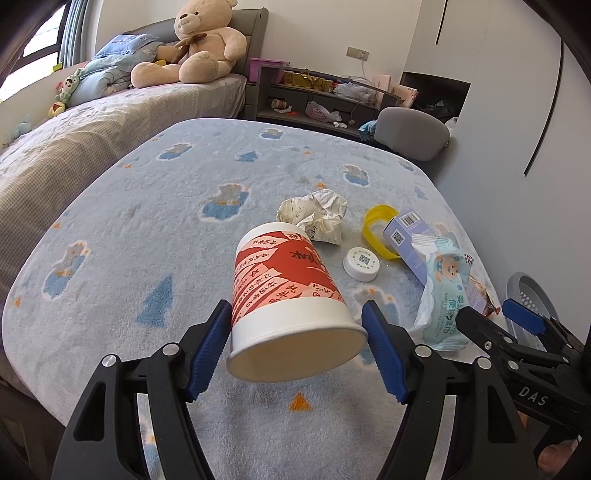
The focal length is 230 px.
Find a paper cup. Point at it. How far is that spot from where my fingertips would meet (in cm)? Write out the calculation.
Where the fingertips would meet: pixel (296, 311), depth ≈ 13.1 cm
Paper cup: pixel (294, 327), depth ≈ 8.1 cm
Forward = object depth - fingertip depth = 8.1 - 13.1 = -5.0 cm
Right of the fingertips ≈ -0.1 cm
Down from the fingertips ≈ -0.7 cm
Straight-line distance = √(forward² + right² + down²) = √((-5.0)² + (-0.1)² + (-0.7)²) = 5.0 cm
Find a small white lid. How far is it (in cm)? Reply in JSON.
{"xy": [360, 262], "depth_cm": 22.6}
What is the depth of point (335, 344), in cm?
9.6
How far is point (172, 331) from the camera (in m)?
0.152
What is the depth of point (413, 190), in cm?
41.2
